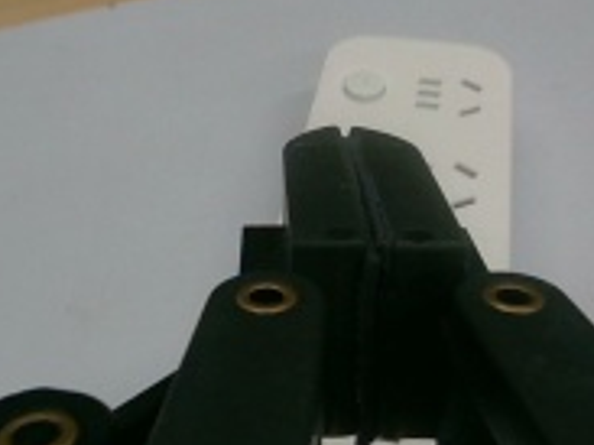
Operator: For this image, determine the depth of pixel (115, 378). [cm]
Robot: About 21.5 cm.
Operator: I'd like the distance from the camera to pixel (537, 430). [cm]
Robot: Pixel (537, 430) sits about 5.9 cm away.
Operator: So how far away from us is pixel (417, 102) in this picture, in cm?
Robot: 24.7 cm from the camera.
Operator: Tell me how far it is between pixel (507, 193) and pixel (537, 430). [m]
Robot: It's about 0.168 m.
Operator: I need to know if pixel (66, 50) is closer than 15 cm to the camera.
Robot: Nope.
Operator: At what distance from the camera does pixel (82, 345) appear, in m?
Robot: That's 0.223 m.
